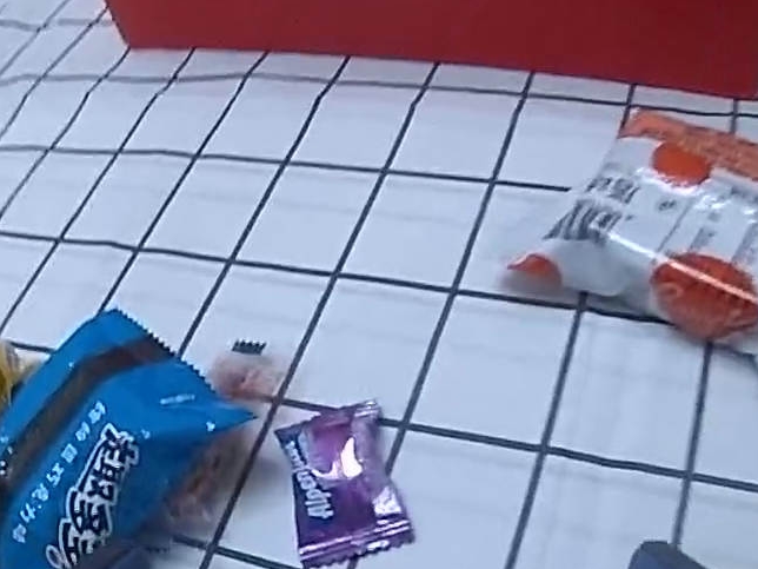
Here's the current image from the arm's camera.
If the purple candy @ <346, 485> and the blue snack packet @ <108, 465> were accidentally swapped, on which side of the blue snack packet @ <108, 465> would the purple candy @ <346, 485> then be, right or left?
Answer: left
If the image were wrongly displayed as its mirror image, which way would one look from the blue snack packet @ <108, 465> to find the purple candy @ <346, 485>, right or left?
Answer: left
